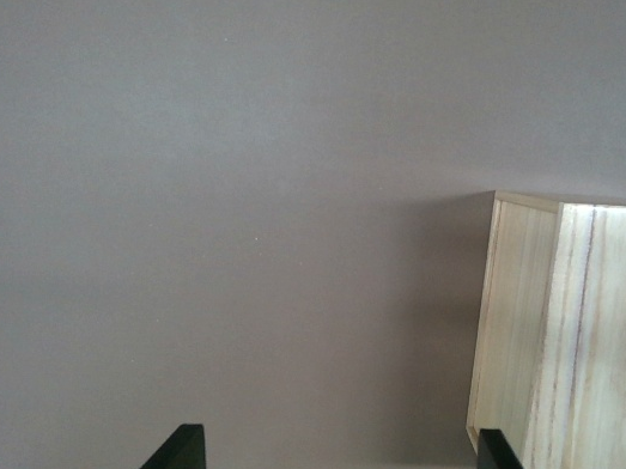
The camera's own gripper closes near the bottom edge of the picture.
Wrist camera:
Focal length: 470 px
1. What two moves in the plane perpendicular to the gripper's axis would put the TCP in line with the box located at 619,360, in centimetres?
right by 24.3 and down by 3.7
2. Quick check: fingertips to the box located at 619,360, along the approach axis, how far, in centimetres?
26.6
